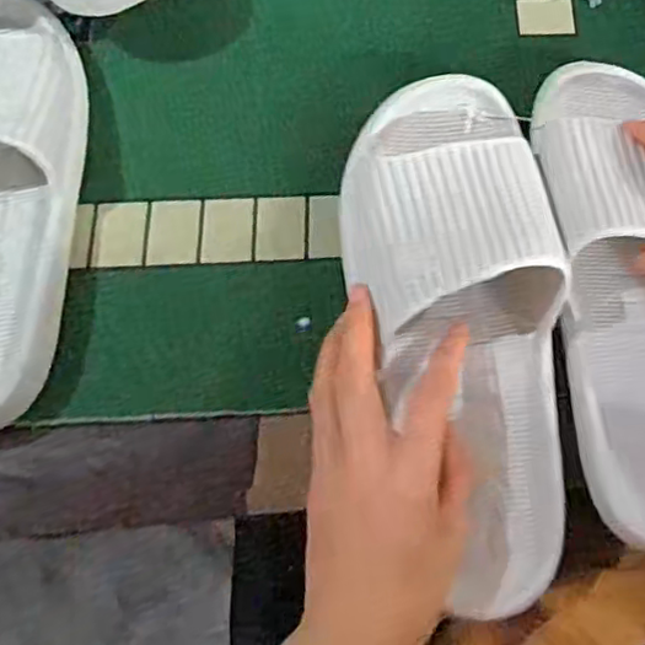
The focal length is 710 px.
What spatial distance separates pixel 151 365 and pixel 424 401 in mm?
160

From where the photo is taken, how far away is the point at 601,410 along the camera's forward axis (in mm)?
388

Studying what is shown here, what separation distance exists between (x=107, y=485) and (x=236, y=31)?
282 millimetres

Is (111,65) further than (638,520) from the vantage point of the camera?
Yes

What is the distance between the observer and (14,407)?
0.430 metres

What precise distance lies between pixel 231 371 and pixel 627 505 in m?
0.225

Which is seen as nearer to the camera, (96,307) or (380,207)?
(380,207)

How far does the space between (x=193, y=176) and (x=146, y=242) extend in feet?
0.156

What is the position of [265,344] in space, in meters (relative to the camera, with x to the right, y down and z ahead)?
(-0.028, 0.009, 0.432)

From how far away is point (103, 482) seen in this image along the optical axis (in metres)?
0.448

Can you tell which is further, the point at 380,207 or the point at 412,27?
the point at 412,27

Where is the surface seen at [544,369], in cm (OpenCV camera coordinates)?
(12.2, 2.5, 38.6)

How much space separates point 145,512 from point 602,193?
1.017ft

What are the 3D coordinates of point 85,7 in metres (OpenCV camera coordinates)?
(-0.143, -0.193, 0.439)

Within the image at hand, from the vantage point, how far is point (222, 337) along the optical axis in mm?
437

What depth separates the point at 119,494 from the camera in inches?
17.69

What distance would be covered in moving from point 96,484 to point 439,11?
35.0 cm

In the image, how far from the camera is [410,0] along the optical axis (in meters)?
0.454

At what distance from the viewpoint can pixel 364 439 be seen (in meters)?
0.364

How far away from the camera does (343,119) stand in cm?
44.8

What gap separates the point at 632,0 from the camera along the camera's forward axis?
16.80 inches
